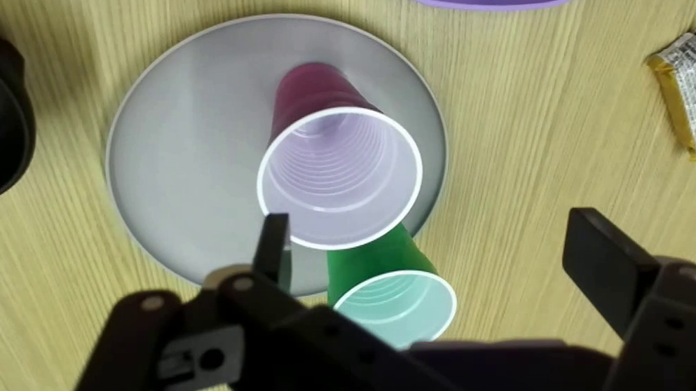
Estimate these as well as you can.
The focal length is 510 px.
In the depth comparison of the spot at column 285, row 194 and the spot at column 550, row 43, the closer one is the spot at column 285, row 194.
Of the spot at column 547, row 169 and the spot at column 233, row 101, the one in front from the camera's view is the spot at column 233, row 101.
The spot at column 591, row 131 appears at a camera distance of 17.6 in.
Looking at the spot at column 437, row 193 and the spot at column 243, row 65, the camera sits closer to the spot at column 243, row 65.
The distance of the spot at column 243, row 65 from the spot at column 550, row 43 is about 9.1 in.
